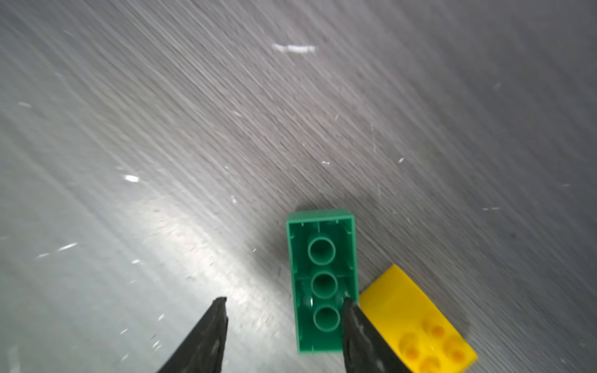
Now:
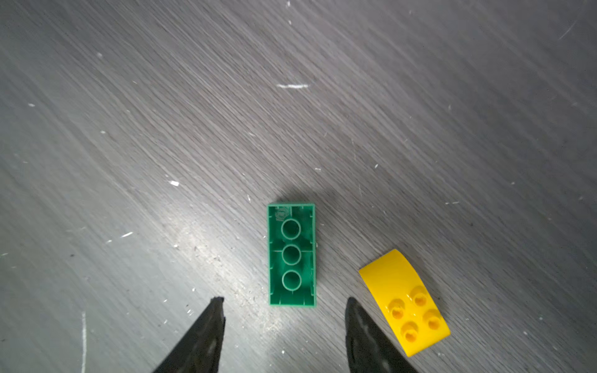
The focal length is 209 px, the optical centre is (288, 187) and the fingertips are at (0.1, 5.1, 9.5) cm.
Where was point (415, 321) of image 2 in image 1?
[435, 356]
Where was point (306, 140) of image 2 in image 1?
[311, 124]
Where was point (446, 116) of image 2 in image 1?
[492, 97]
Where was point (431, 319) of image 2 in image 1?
[453, 349]
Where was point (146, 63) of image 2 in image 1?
[86, 6]
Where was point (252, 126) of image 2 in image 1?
[238, 102]
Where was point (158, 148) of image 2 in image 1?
[106, 129]
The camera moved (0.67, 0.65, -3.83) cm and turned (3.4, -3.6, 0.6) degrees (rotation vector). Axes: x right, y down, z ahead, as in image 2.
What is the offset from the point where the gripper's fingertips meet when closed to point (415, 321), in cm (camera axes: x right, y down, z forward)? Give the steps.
In image 1: (435, 356)
Lens distortion: small
Corrected for the turn = (435, 356) rotated by (-3.4, 3.6, -0.6) degrees = (466, 385)
Shift in y = 385 - 321 = 64 px
Pixels from centre = 385 - 187 = 198 px
Depth = (focal length × move down - pixels from centre × move ahead) / shift = (209 × 0.65 - 198 × (-3.83)) / 64 = (135.85 - (-758.34)) / 64 = 894.19 / 64 = 14.0 cm
Right of the camera ≈ 8.5 cm
Down from the camera ≈ 8.4 cm
Offset = (right, down, depth) - fingertips = (8.5, 8.4, 14.0) - (0.1, 5.1, 9.5) = (8.4, 3.3, 4.5) cm
Is that point where the fingertips would close? no
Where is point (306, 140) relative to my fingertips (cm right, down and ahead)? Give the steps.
In image 1: (311, 124)
Lens distortion: small
Corrected for the turn = (311, 124) rotated by (-3.4, 3.6, -0.6) degrees = (323, 137)
Shift in x = 323 - 306 = 17 px
Pixels from centre = 323 - 288 = 35 px
Depth = (focal length × move right - pixels from centre × move ahead) / shift = (209 × 0.67 - 35 × (-3.83)) / 17 = (140.03 - (-134.05)) / 17 = 274.08 / 17 = 16.1 cm
Right of the camera ≈ 1.3 cm
Down from the camera ≈ -3.4 cm
Offset = (right, down, depth) - fingertips = (1.3, -3.4, 16.1) - (0.1, 5.1, 9.5) = (1.2, -8.5, 6.6) cm
Is that point where the fingertips would close? no
